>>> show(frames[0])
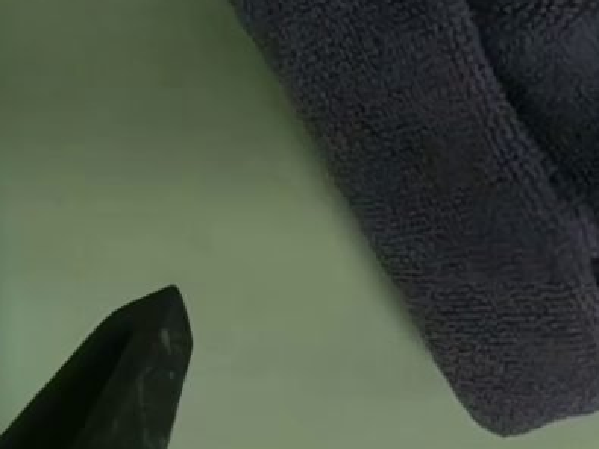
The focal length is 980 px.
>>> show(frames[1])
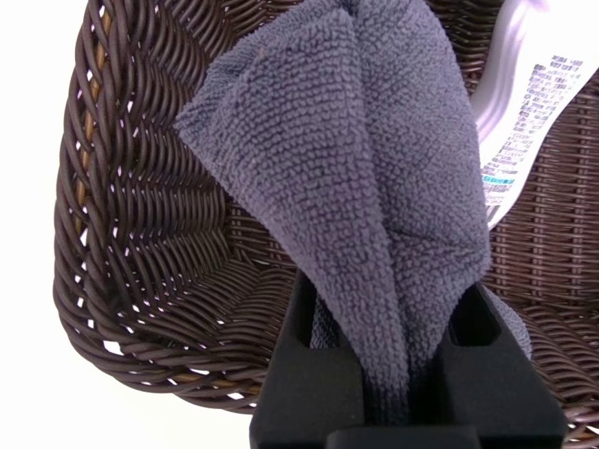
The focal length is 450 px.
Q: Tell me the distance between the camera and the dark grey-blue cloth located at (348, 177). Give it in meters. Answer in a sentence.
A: The dark grey-blue cloth located at (348, 177) lies at roughly 0.072 m from the camera.
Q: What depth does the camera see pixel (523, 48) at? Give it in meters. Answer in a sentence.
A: In this image, the depth of pixel (523, 48) is roughly 0.154 m.
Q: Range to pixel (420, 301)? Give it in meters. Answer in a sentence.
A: The z-distance from the camera to pixel (420, 301) is 0.077 m.
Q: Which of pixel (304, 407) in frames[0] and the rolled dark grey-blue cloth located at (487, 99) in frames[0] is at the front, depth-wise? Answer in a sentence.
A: Checking pixel (304, 407) in frames[0] against the rolled dark grey-blue cloth located at (487, 99) in frames[0], the one with less depth is the rolled dark grey-blue cloth located at (487, 99) in frames[0].
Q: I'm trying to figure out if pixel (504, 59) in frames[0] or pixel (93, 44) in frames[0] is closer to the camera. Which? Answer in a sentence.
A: Of pixel (93, 44) in frames[0] and pixel (504, 59) in frames[0], the one nearer the lens is pixel (504, 59) in frames[0].
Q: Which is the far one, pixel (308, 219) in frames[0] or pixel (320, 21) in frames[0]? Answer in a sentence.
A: Between pixel (308, 219) in frames[0] and pixel (320, 21) in frames[0], the one lying at greater depth is pixel (308, 219) in frames[0].
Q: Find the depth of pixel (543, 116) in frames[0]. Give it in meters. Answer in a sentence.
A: Pixel (543, 116) in frames[0] appears at a camera distance of 0.150 m.
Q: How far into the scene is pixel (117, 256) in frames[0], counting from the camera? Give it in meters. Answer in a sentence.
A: The distance between the lens and pixel (117, 256) in frames[0] is 0.199 m.
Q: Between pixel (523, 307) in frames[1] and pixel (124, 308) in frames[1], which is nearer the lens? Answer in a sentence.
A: Checking pixel (124, 308) in frames[1] against pixel (523, 307) in frames[1], the one with less depth is pixel (124, 308) in frames[1].
